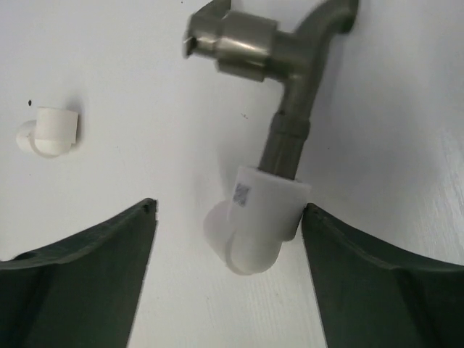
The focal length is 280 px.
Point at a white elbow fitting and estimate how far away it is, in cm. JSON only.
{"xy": [47, 137], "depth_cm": 26.1}
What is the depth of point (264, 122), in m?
0.178
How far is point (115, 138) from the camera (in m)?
0.257
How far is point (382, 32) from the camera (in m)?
0.140
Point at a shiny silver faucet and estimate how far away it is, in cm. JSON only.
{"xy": [247, 45], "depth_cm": 12.8}
